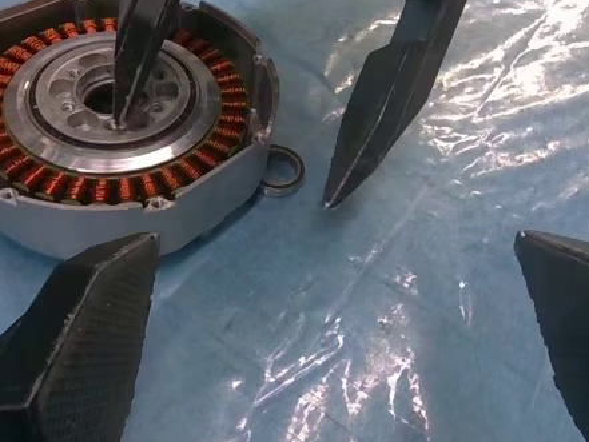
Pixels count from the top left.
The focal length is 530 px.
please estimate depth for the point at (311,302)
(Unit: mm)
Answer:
153
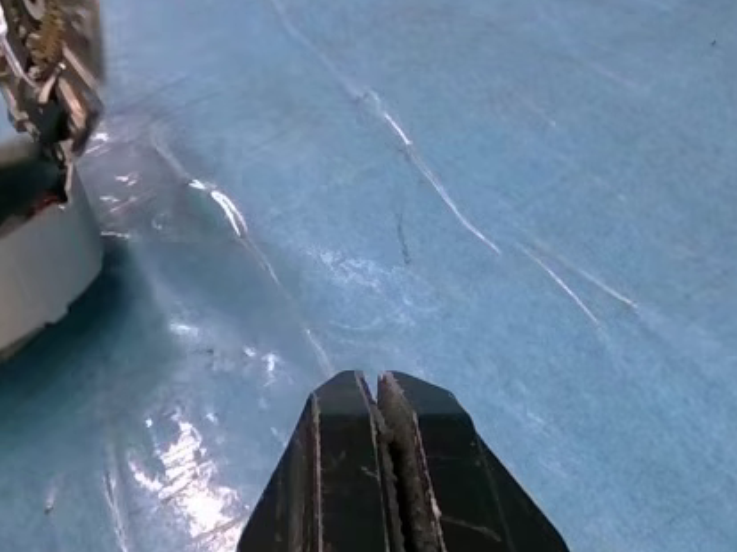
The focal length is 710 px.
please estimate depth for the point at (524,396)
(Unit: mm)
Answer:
167
